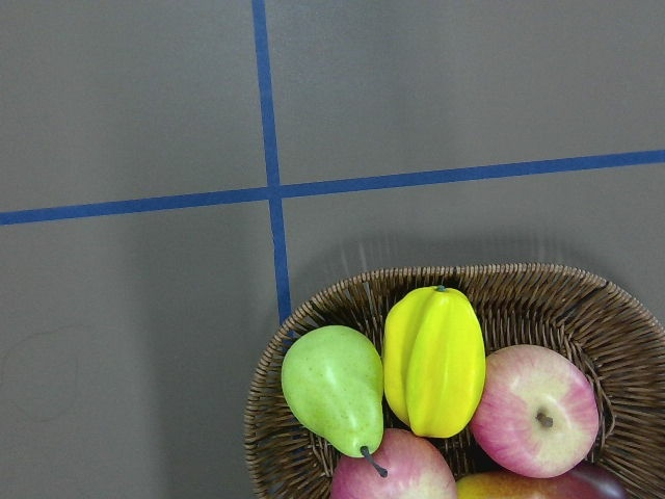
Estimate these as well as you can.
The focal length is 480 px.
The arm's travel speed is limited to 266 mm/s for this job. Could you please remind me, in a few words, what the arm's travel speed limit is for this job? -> 266 mm/s
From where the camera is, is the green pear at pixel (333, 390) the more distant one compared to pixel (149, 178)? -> Nope
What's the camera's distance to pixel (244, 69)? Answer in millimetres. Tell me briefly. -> 384mm from the camera.
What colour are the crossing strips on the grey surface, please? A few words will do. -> Dark blue
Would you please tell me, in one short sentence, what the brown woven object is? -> It is a wicker basket.
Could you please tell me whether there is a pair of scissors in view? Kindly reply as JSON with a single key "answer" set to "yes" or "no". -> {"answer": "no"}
